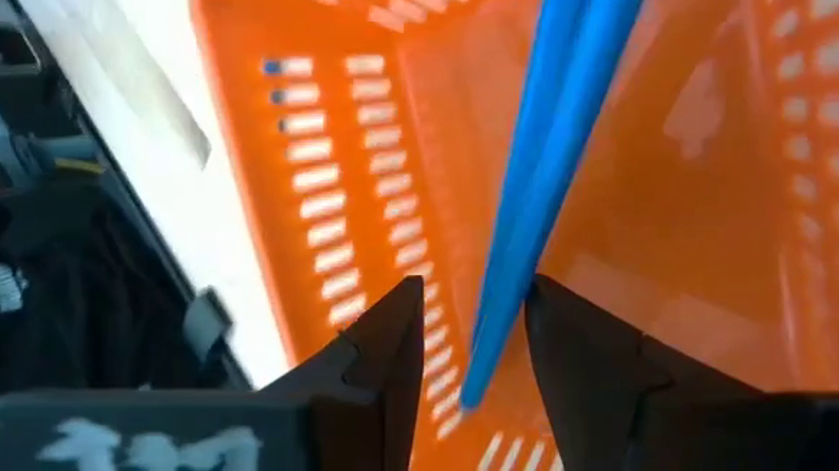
Prompt: Which side of the image, left or right, is nearer to the thin straight blue pen at <607, 18>?
Response: right

Prompt: To back away from the thin straight blue pen at <607, 18>, should the gripper move toward the left or right side of the image?
Response: left

